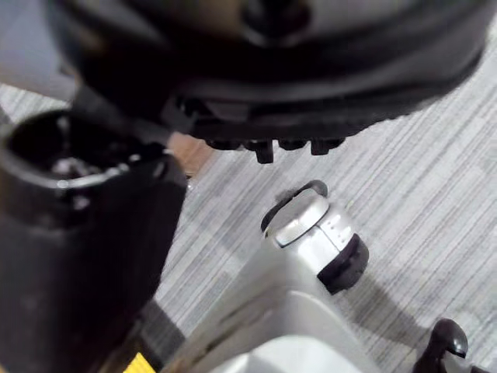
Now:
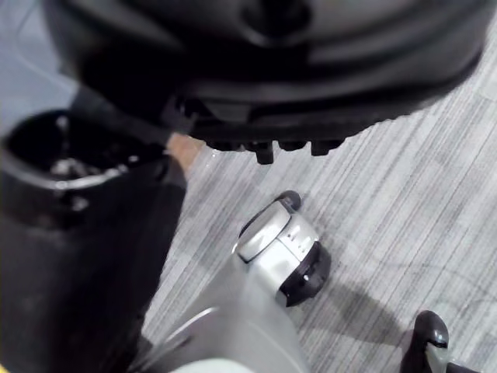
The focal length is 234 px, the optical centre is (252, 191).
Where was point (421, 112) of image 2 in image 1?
[468, 113]
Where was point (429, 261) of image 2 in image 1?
[457, 269]
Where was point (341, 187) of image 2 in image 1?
[372, 183]
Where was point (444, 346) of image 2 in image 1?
[462, 356]
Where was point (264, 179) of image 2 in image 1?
[292, 166]
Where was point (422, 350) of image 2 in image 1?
[438, 358]
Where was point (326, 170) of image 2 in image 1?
[359, 164]
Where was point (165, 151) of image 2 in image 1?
on the gripper
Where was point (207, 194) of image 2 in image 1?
[234, 176]
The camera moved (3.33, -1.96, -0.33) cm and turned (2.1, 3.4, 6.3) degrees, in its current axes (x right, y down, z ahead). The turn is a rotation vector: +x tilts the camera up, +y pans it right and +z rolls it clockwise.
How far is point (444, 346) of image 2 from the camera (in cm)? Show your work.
Same point in image 1: (462, 356)
Lens distortion: too large to triangulate
Estimated depth ≈ 46.6 cm
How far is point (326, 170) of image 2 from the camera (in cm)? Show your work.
Same point in image 1: (359, 164)
Lens distortion: small
Without the rotation = (359, 164) rotated by (-2.1, -3.4, -6.3) degrees = (339, 163)
Parallax in x = 339 - 326 = 13 px
Pixels from centre = 339 - 252 = 87 px
Depth = (focal length · move right - pixels from centre · move ahead) / parallax = (234 · 3.33 - 87 · (-0.33)) / 13 = (779.22 - (-28.71)) / 13 = 807.93 / 13 = 62.1 cm
